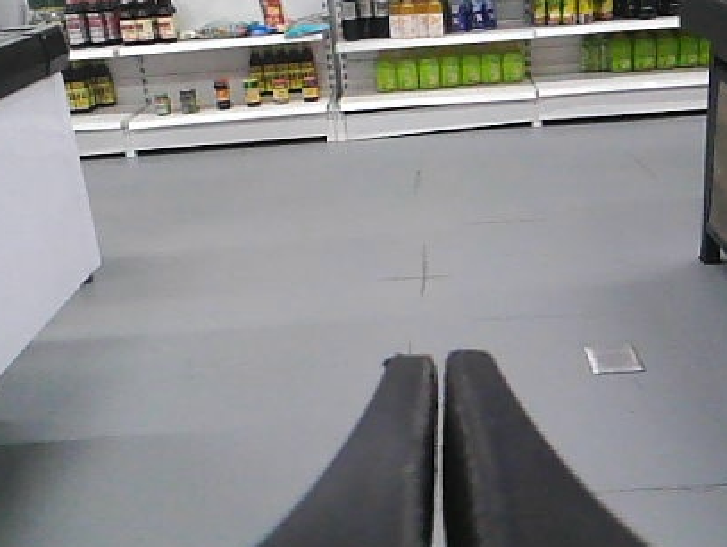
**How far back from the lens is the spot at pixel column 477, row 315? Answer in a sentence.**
The spot at pixel column 477, row 315 appears at a camera distance of 228 cm.

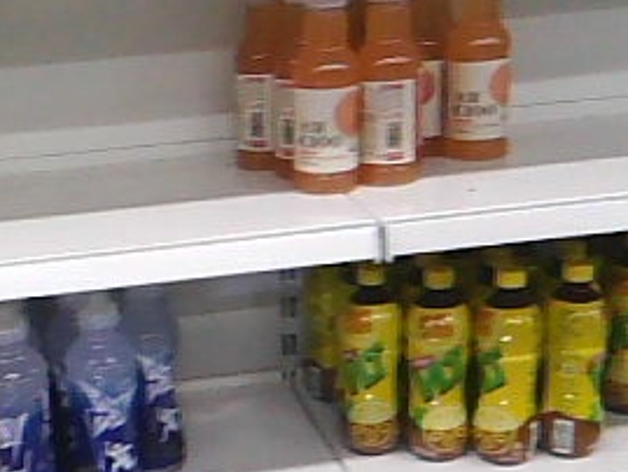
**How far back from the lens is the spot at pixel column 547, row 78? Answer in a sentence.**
The spot at pixel column 547, row 78 appears at a camera distance of 140 cm.

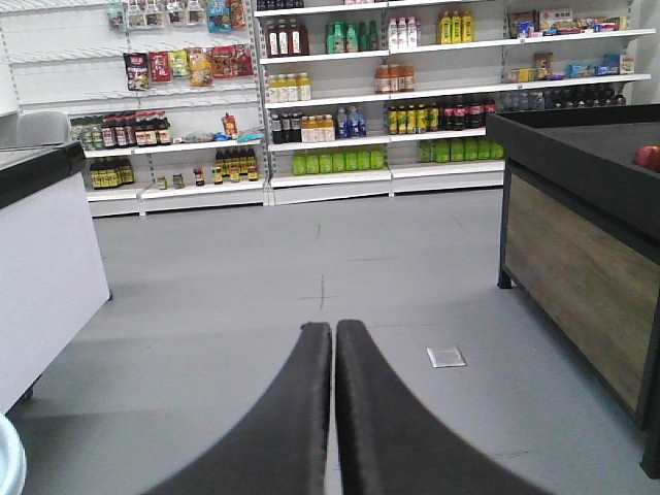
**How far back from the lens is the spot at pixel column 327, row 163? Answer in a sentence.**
The spot at pixel column 327, row 163 appears at a camera distance of 386 cm.

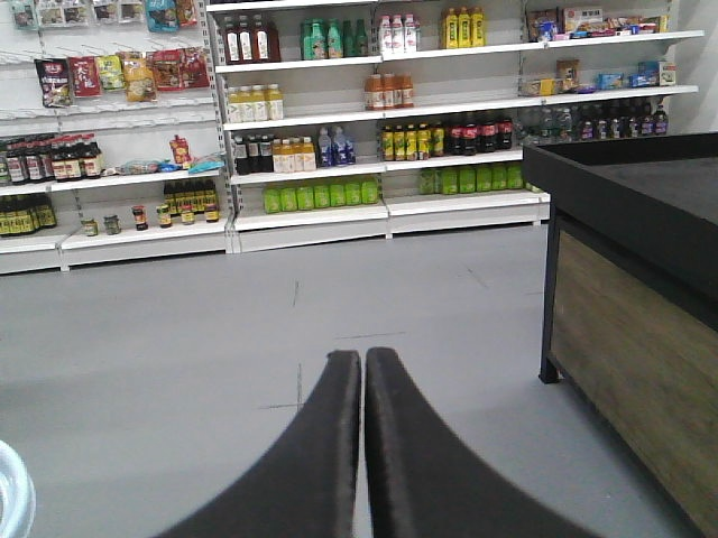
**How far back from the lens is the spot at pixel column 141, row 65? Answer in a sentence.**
The spot at pixel column 141, row 65 appears at a camera distance of 316 cm.

